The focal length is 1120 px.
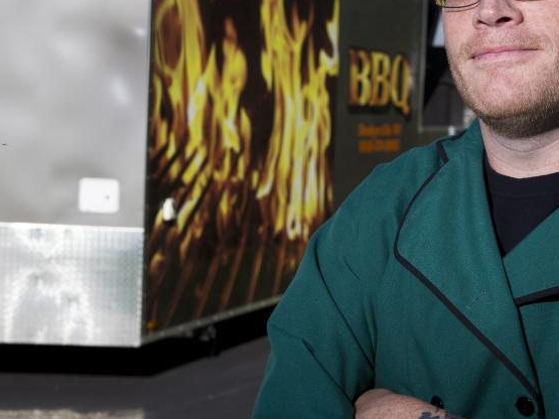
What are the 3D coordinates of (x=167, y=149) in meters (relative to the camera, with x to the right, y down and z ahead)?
(-0.67, -0.36, 6.76)

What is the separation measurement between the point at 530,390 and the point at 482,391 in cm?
8

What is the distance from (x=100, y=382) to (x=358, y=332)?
5458mm

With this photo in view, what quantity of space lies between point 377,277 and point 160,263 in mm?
4868

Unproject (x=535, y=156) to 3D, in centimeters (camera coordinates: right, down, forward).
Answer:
(47, -10, 204)

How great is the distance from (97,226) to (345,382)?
4761 mm

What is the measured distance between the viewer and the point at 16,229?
258 inches

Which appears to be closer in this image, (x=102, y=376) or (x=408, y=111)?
(x=102, y=376)

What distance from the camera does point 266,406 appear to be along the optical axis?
197 cm

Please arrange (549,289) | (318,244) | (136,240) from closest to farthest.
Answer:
(549,289)
(318,244)
(136,240)

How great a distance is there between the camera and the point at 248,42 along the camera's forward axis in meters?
7.35

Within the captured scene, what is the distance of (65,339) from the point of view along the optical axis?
6687mm

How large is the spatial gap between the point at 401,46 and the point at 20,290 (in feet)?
13.9

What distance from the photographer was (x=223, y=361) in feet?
26.1

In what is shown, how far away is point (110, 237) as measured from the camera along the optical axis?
21.7 ft

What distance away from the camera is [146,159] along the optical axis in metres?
6.58

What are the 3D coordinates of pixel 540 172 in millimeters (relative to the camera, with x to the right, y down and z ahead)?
(477, -67, 2047)

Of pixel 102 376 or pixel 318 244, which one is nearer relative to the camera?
pixel 318 244

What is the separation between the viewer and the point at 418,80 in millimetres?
9765

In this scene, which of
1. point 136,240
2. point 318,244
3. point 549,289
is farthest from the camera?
point 136,240

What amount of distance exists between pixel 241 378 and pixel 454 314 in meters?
5.69

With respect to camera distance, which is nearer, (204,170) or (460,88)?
(460,88)

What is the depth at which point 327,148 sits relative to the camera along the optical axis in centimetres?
852
